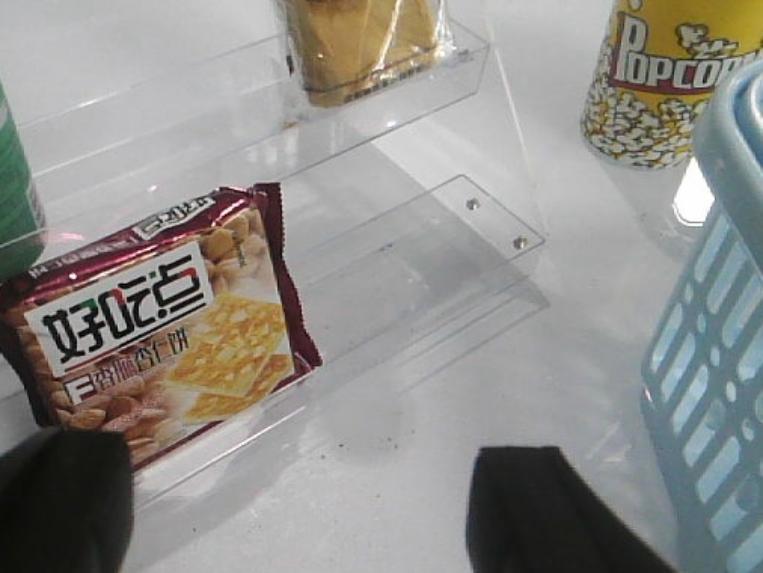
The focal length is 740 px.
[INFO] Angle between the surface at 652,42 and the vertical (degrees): 4 degrees
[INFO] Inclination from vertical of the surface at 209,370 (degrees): 15 degrees
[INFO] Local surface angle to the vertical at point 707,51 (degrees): 2 degrees
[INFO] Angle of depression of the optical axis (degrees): 48 degrees
